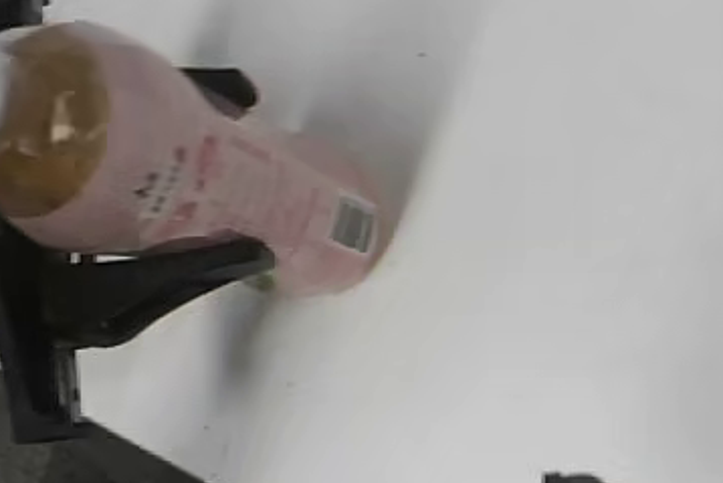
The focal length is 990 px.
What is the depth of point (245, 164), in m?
0.269
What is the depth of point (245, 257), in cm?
28.0
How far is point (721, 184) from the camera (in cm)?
35.0
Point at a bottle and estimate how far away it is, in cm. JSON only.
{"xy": [83, 138], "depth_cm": 22.4}
